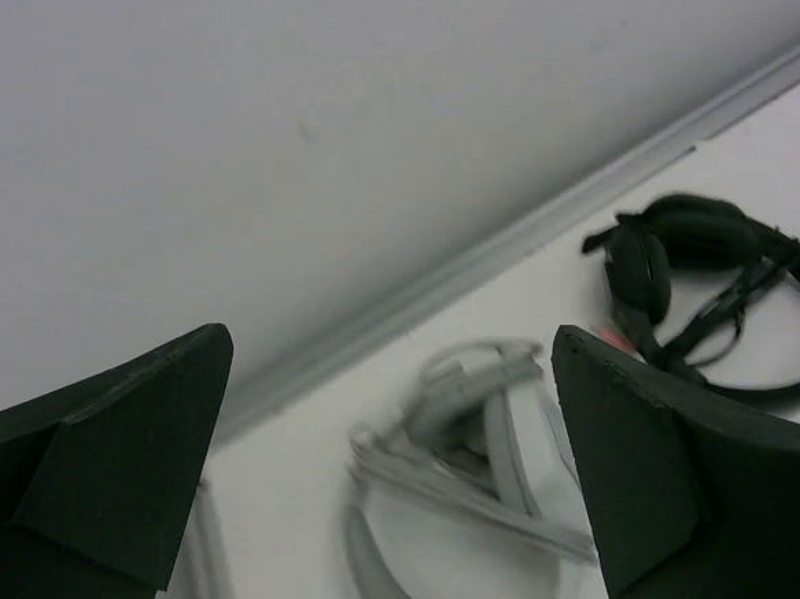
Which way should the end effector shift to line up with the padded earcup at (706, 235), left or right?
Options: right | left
right
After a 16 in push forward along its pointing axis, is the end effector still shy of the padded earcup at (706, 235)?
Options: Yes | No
No
